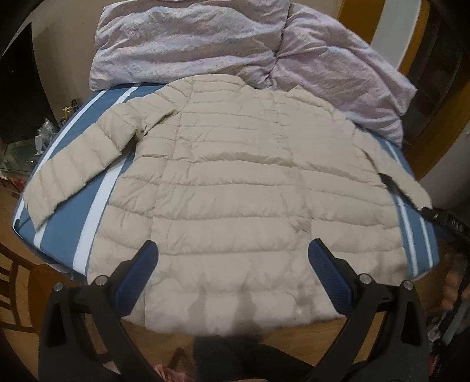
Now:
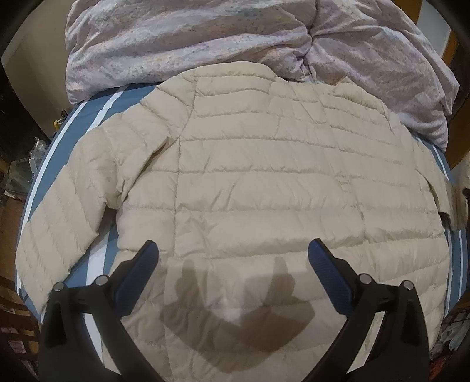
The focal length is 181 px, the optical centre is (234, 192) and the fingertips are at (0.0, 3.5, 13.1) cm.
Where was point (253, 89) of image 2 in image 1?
[228, 90]
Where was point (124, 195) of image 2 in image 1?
[146, 132]
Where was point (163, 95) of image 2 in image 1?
[171, 89]
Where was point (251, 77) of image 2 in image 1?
[228, 83]
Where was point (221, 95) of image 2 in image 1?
[208, 92]
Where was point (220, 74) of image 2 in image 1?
[209, 80]
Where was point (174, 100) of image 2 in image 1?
[178, 92]
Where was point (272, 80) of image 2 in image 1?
[242, 86]
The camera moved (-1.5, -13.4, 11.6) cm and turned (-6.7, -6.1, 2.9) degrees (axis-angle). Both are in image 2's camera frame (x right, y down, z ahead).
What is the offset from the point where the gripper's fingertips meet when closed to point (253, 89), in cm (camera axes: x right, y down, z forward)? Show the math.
In image 1: (228, 90)
Lens distortion: too large to triangulate
Estimated depth: about 23.8 cm
Right of the camera: about 2.9 cm
Down from the camera: about -15.2 cm
From the fingertips = (right, down, depth) - fingertips = (2.9, -15.2, 23.8) - (0.0, 3.5, 13.1) = (2.9, -18.7, 10.7) cm
Is that point where the fingertips would close? no
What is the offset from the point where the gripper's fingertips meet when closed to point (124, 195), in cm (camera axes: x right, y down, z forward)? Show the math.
In image 1: (146, 132)
Lens distortion: too large to triangulate
Estimated depth: about 16.7 cm
Right of the camera: about -11.6 cm
Down from the camera: about 0.3 cm
From the fingertips = (right, down, depth) - fingertips = (-11.6, 0.3, 16.7) - (0.0, 3.5, 13.1) = (-11.6, -3.2, 3.6) cm
Is that point where the fingertips would close? no
